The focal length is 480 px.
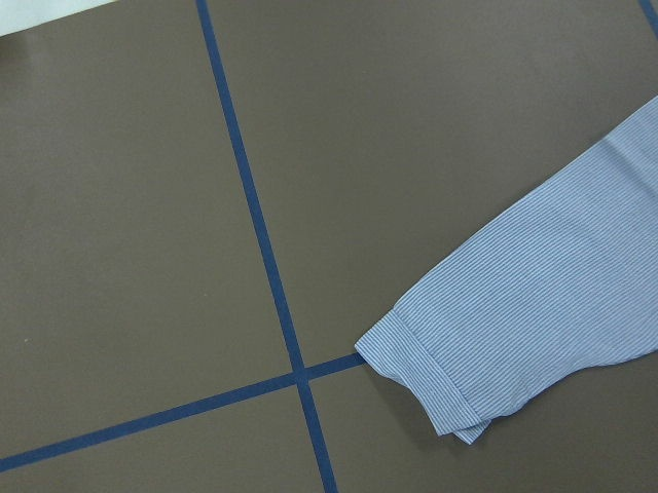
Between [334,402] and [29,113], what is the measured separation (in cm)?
39.1

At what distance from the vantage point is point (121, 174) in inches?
17.13

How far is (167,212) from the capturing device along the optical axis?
0.425 metres

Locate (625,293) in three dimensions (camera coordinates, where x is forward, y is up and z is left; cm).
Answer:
(38.8, -3.6, -24.1)

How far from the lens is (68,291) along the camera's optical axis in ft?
1.358

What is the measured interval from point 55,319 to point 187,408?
0.140m

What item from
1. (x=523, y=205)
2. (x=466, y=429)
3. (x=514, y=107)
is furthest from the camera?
(x=514, y=107)

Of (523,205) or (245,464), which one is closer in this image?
(245,464)

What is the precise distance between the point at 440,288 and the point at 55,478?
0.347 m

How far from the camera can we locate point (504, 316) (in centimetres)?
38.7

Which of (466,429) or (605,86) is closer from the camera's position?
(466,429)

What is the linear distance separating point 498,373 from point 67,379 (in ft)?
1.152

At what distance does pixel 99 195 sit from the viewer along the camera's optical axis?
0.432m

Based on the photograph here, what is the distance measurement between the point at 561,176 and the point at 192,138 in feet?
1.078

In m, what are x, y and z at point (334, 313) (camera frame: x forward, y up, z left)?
(0.398, -0.054, -0.004)

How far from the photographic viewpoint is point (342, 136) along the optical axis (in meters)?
0.432

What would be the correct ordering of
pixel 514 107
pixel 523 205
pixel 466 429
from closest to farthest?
pixel 466 429 → pixel 523 205 → pixel 514 107

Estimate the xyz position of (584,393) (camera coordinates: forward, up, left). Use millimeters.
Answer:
(374, -114, -200)

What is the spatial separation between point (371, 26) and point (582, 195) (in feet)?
0.808

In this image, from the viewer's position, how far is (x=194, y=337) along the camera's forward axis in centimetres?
40.0

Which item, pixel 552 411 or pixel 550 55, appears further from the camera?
pixel 550 55

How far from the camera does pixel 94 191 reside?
43.3 centimetres

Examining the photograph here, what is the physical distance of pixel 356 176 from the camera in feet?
1.387
